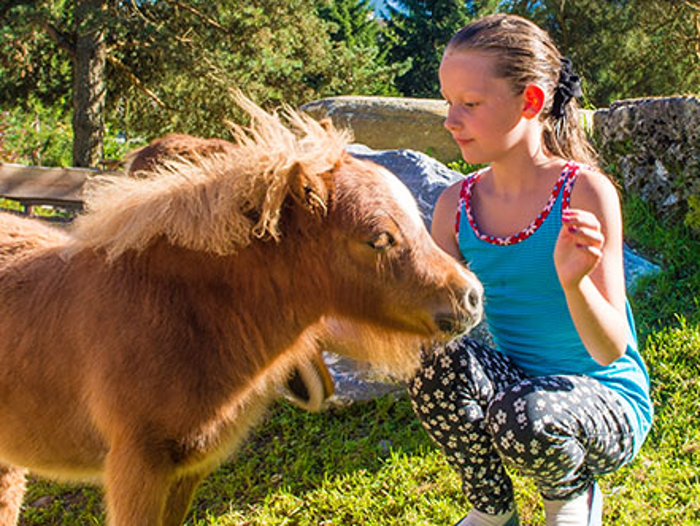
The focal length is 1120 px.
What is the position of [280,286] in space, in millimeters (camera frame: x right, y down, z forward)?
(-197, 69, 3310)

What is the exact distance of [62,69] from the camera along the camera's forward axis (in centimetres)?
2313

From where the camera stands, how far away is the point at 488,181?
3971 millimetres

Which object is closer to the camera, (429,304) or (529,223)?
(429,304)

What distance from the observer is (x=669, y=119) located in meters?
6.67

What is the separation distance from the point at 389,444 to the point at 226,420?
1.92 meters

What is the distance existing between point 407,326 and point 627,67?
1505 centimetres

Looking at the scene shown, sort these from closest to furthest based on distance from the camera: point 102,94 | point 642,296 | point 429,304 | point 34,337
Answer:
1. point 429,304
2. point 34,337
3. point 642,296
4. point 102,94

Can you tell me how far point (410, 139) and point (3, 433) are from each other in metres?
5.93

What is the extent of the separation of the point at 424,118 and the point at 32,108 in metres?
18.0

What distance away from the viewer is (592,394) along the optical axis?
3.67 metres

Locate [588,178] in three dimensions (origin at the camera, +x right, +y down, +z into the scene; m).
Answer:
(0.78, -0.28, 3.59)

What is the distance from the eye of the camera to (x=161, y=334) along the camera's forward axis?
3261 mm

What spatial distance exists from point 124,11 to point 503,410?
16.9 metres

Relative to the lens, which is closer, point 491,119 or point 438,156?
point 491,119

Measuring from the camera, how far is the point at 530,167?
12.3 ft

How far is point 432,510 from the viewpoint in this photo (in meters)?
4.56

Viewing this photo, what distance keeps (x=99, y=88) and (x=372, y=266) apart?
704 inches

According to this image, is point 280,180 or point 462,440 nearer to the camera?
point 280,180

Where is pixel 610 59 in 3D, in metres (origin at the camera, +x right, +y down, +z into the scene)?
(4.04, -3.13, 16.90)

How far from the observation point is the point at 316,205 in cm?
319

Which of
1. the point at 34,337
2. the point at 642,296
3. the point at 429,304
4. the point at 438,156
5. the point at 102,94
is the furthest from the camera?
the point at 102,94

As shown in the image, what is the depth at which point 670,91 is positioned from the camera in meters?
17.4
